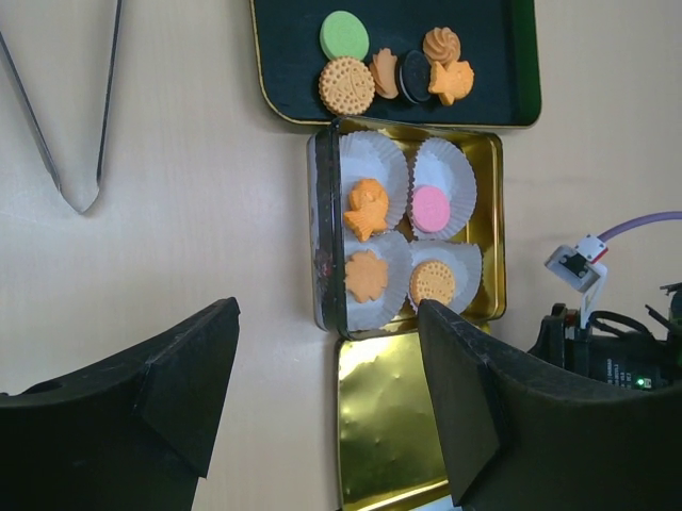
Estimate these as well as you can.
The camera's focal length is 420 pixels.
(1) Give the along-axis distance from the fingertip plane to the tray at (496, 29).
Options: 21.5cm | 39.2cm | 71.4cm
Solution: 39.2cm
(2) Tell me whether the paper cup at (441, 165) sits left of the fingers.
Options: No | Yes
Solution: No
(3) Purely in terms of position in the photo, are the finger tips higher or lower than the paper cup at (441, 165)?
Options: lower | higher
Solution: lower
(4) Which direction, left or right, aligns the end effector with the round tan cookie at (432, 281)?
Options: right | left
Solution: right
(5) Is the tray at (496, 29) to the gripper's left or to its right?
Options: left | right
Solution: right
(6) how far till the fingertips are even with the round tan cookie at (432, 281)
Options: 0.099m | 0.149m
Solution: 0.149m
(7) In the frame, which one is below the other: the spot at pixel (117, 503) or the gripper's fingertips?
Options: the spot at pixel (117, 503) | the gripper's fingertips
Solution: the spot at pixel (117, 503)
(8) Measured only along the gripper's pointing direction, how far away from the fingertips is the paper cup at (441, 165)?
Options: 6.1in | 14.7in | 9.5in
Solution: 9.5in
